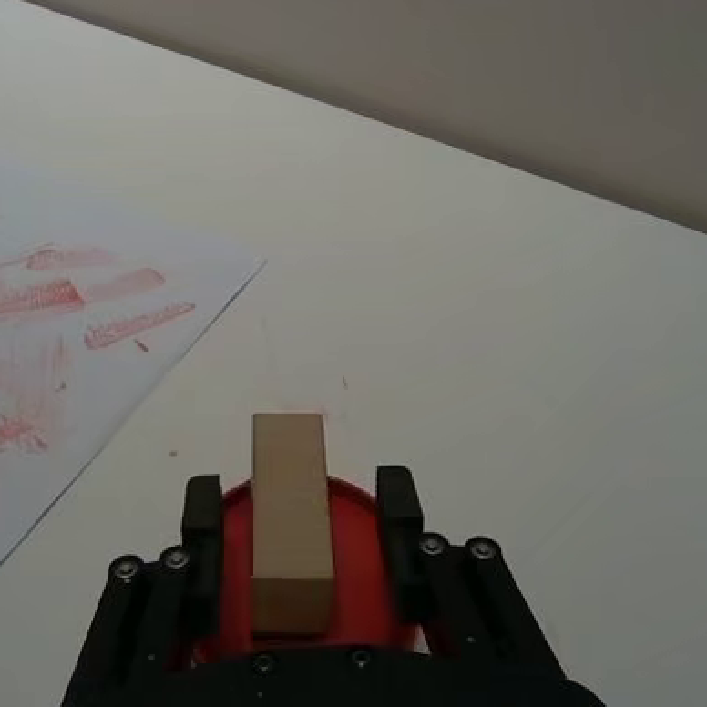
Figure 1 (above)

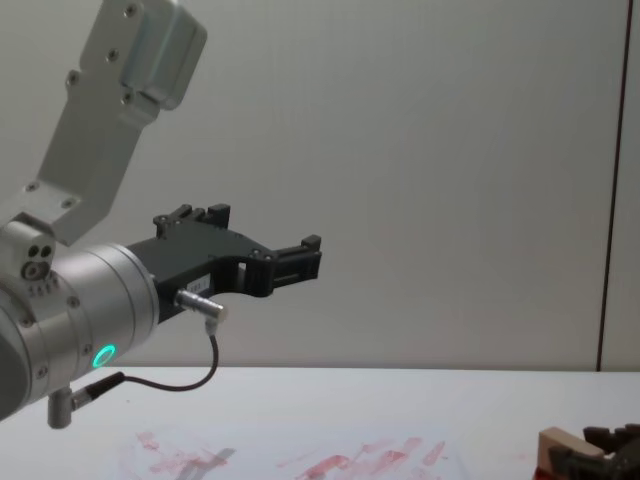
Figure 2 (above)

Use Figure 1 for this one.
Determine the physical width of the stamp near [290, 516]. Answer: 16 mm
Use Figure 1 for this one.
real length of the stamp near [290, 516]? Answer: 50 mm
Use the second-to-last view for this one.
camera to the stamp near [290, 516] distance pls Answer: 155 mm
